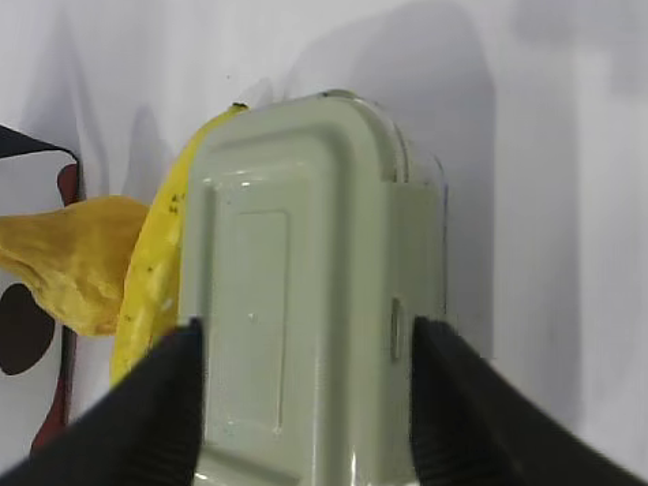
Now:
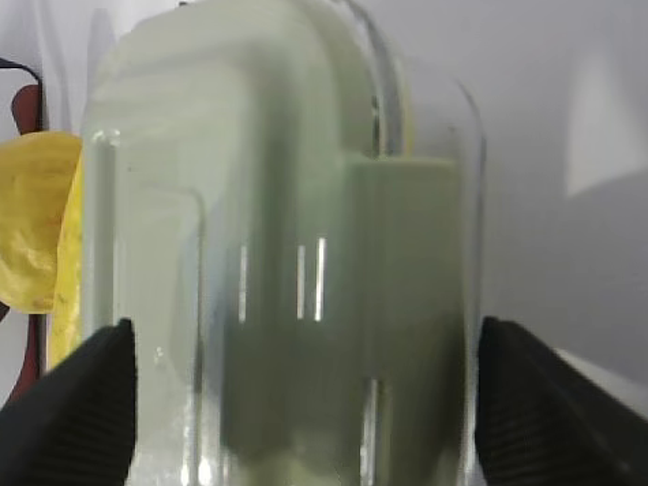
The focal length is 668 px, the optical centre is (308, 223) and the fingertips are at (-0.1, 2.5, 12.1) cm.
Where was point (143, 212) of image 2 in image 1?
[241, 228]
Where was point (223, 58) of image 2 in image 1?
[305, 134]
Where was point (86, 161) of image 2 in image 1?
[193, 201]
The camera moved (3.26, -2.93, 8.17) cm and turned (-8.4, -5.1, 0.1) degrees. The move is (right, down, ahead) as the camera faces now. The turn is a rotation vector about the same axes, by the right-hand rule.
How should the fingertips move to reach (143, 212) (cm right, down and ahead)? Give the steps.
Match in image 1: (241, 228)
Lens distortion: small
Corrected for the turn = (241, 228) rotated by (8.4, 5.1, -0.1) degrees = (300, 130)
Shift in x = 300 - 143 = 157 px
Pixels from centre = 300 - 308 = -8 px
Depth = (focal length × move right - pixels from centre × move ahead) / shift = (668 × 3.26 - (-8) × 8.17) / 157 = (2177.68 - (-65.36)) / 157 = 2243.04 / 157 = 14.3 cm
Right of the camera = (x - centre x) × depth / focal length = (143 - 308) × 14.3 / 668 = -3.5 cm
Down from the camera = (y - centre y) × depth / focal length = (212 - 223) × 14.3 / 668 = -0.2 cm
From the fingertips = (right, down, depth) - fingertips = (-3.5, -0.2, 14.3) - (-0.1, 2.5, 12.1) = (-3.4, -2.7, 2.2) cm
Is that point where the fingertips would close? no
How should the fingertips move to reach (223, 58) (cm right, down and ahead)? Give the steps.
Match in image 1: (305, 134)
Lens distortion: small
Corrected for the turn = (305, 134) rotated by (8.4, 5.1, -0.1) degrees = (365, 31)
Shift in x = 365 - 223 = 142 px
Pixels from centre = 365 - 308 = 57 px
Depth = (focal length × move right - pixels from centre × move ahead) / shift = (668 × 3.26 - 57 × 8.17) / 142 = (2177.68 - 465.69) / 142 = 1711.99 / 142 = 12.1 cm
Right of the camera = (x - centre x) × depth / focal length = (223 - 308) × 12.1 / 668 = -1.5 cm
Down from the camera = (y - centre y) × depth / focal length = (58 - 223) × 12.1 / 668 = -3.0 cm
From the fingertips = (right, down, depth) - fingertips = (-1.5, -3.0, 12.1) - (-0.1, 2.5, 12.1) = (-1.4, -5.5, 0.0) cm
Is that point where the fingertips would close? no
